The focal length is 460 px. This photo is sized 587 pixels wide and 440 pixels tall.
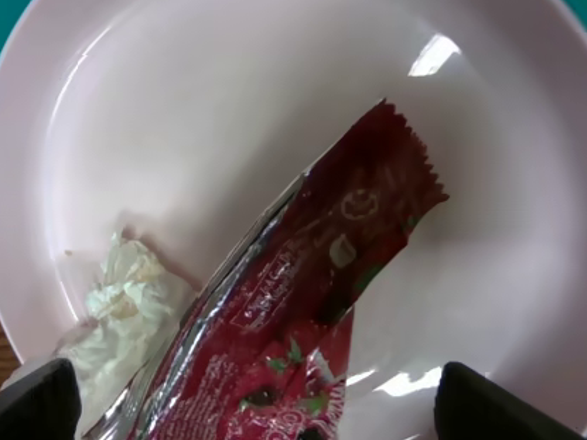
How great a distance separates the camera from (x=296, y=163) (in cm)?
14.0

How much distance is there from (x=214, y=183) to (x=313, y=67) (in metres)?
0.05

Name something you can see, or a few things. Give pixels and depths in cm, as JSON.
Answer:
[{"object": "red wrapper", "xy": [300, 304], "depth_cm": 11.5}, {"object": "large white plate", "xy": [485, 92], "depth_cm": 12.4}]

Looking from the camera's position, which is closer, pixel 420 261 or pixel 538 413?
pixel 538 413

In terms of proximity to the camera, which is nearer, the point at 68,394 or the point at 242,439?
the point at 68,394

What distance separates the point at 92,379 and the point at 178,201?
2.44 inches

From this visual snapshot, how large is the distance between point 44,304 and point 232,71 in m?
0.10

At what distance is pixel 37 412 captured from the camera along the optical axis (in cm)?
7.5

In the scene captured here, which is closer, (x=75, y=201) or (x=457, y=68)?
(x=457, y=68)

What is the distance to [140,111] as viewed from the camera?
0.473ft

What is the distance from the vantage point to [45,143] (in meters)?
0.15

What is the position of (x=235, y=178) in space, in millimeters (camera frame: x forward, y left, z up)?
(145, 19, 13)

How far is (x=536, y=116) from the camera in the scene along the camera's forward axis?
12.2 centimetres

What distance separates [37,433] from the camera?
0.07 m

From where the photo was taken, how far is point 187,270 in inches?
6.11

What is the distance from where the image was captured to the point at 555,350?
12.8 centimetres

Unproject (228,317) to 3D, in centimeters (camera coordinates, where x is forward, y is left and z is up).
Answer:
(11.6, 1.7, -2.5)

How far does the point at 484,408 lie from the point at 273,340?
2.09 inches
